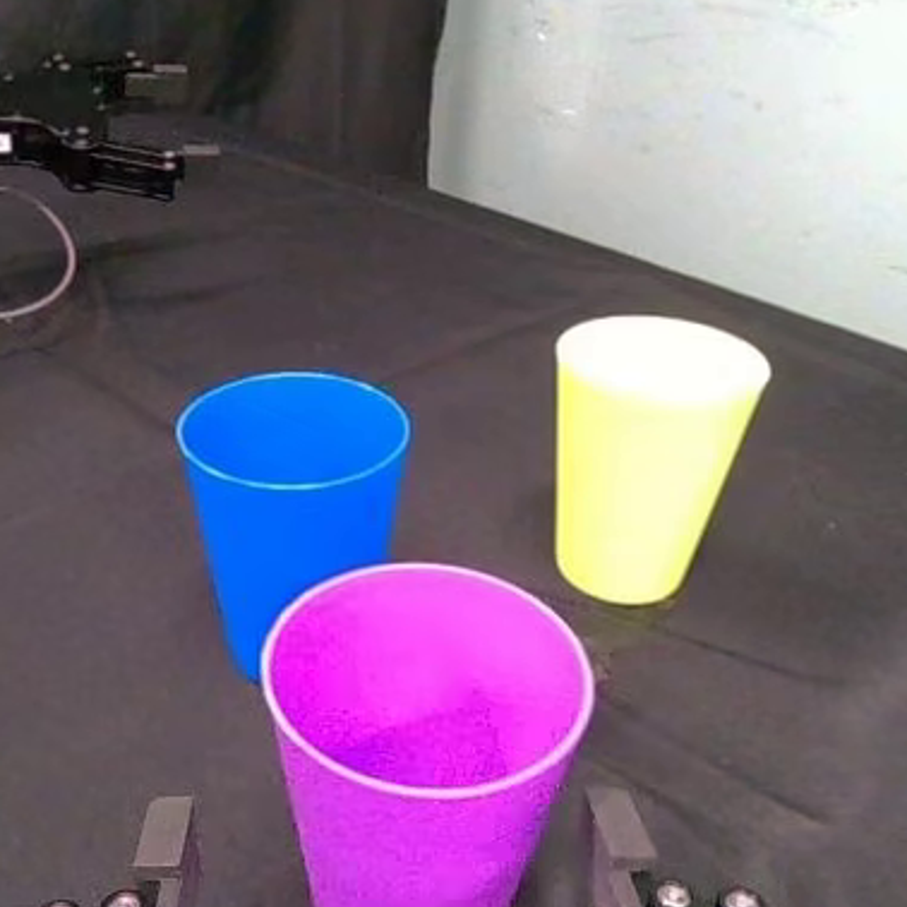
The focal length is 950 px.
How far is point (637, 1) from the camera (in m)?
0.82
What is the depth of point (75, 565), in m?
0.34
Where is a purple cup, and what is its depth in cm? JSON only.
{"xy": [428, 769], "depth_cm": 23.9}
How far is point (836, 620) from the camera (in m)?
0.32
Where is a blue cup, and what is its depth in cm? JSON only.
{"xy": [291, 514], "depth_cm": 23.9}
